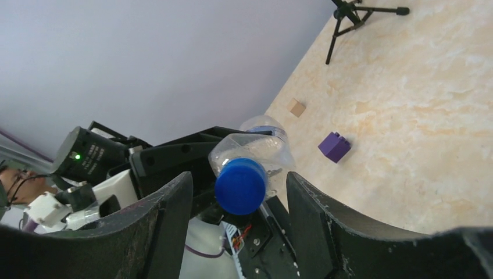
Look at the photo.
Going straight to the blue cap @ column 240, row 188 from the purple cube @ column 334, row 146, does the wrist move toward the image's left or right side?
left
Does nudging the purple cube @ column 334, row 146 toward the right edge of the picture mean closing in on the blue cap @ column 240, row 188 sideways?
no
